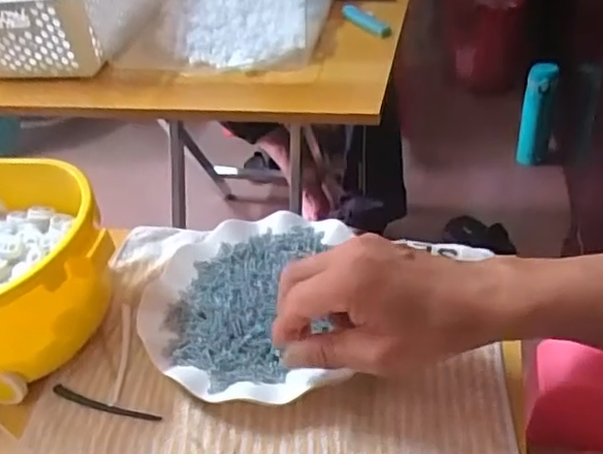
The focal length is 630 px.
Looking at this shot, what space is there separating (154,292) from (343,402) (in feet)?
0.558

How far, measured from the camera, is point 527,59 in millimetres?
1469

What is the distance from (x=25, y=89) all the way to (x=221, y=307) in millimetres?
537

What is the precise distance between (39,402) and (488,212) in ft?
3.380

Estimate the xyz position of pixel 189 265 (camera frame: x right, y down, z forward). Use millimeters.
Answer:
(-90, 32, 510)

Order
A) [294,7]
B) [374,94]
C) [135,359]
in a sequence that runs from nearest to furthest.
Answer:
[135,359] < [374,94] < [294,7]

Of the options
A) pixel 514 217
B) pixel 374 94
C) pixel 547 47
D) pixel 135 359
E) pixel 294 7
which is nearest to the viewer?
pixel 135 359

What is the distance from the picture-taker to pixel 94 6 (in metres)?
0.828

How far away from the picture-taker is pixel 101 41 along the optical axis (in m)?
0.838

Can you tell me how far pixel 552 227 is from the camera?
1.248m

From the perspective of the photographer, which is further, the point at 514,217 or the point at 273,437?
the point at 514,217

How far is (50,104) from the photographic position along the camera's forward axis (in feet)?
2.649

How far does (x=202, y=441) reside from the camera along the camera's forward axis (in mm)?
403

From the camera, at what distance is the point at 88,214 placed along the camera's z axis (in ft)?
1.462

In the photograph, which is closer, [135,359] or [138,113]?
[135,359]

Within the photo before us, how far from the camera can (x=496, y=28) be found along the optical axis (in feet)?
4.764

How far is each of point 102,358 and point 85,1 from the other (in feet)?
1.706

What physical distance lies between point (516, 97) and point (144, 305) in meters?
1.293

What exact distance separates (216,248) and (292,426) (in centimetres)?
17.0

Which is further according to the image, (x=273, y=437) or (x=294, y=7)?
(x=294, y=7)

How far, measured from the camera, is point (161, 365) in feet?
1.413

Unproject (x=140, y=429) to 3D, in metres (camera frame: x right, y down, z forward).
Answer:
(-0.108, 0.137, 0.420)

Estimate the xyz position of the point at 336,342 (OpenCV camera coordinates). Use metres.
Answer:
(0.020, 0.068, 0.366)
